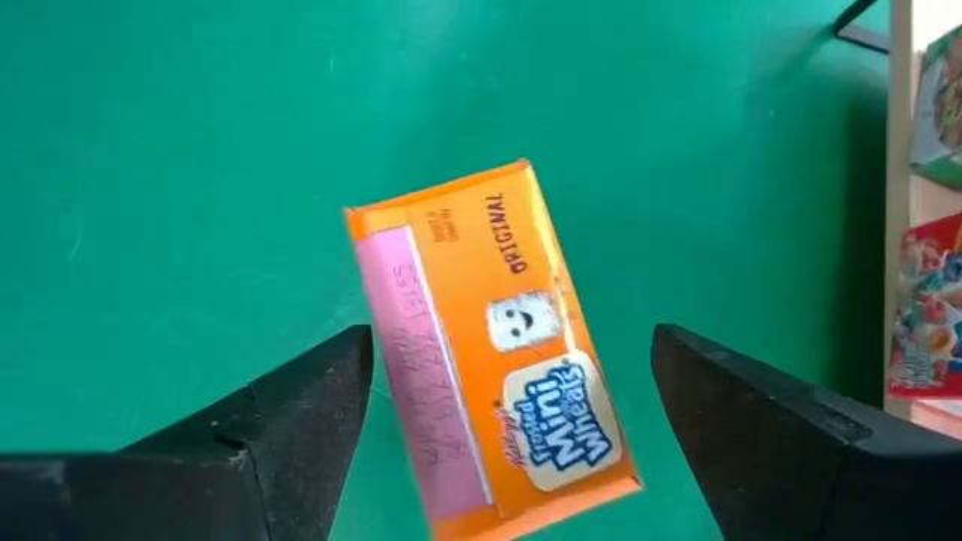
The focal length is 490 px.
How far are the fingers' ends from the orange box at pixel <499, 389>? 1.5 centimetres
